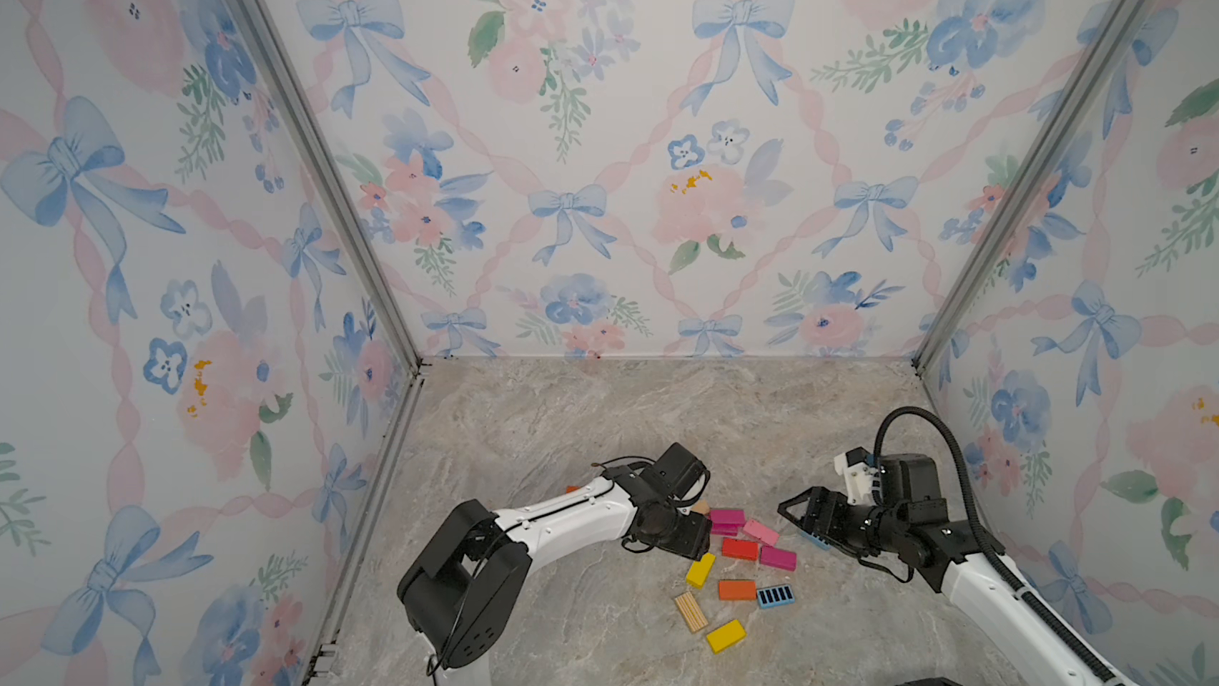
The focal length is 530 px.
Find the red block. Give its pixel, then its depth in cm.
(735, 548), 94.6 cm
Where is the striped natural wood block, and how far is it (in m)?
(693, 615), 0.861 m
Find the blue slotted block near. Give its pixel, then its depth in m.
(781, 595), 0.882 m
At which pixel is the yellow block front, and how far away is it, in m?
(733, 632), 0.852 m
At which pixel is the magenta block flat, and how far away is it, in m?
(771, 555), 0.935 m
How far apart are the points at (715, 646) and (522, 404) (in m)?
0.62
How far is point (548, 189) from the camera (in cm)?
96.6
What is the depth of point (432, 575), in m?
0.49
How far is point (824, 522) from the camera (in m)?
0.73
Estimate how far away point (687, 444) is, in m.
1.09
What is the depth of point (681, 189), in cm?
96.3
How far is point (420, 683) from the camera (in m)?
0.81
